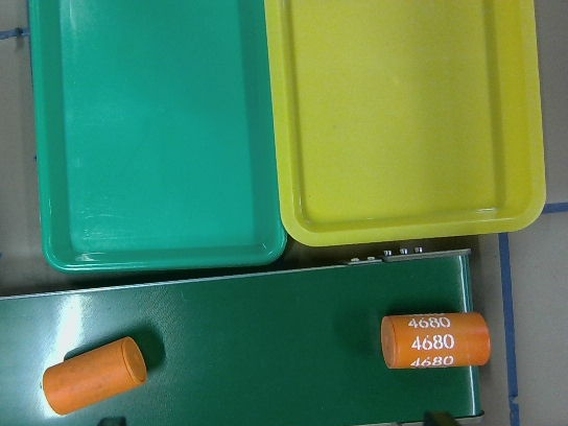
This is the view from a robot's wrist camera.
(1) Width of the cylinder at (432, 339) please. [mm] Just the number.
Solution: 47
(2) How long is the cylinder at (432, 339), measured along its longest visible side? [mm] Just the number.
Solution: 94
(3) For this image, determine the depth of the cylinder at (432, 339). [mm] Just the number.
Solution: 429
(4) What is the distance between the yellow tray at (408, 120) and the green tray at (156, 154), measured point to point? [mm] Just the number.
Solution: 272
